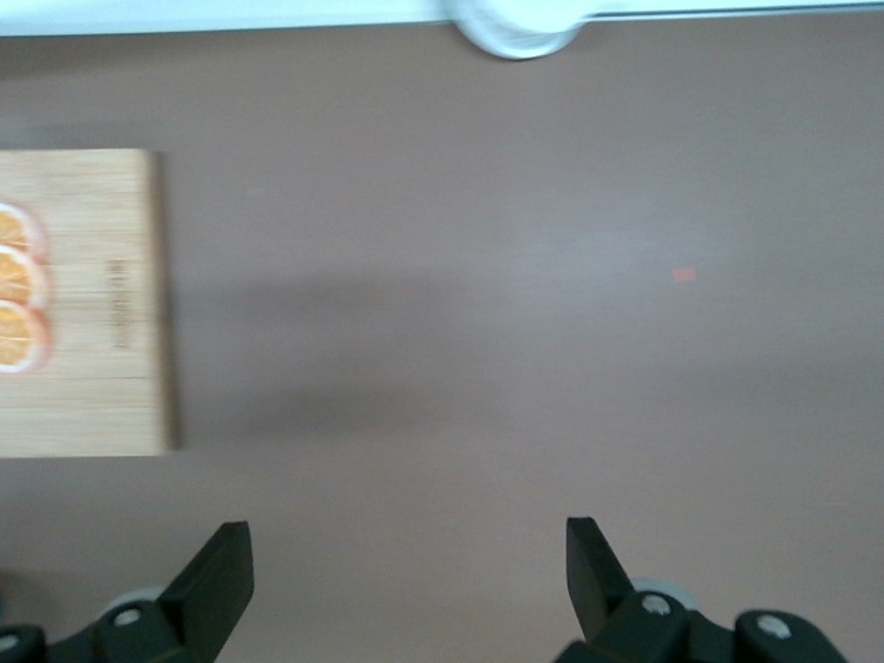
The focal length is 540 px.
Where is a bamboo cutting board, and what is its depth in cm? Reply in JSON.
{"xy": [97, 399], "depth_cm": 41.1}
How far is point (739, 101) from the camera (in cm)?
40.3
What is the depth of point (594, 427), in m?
0.427
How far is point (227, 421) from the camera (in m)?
0.430
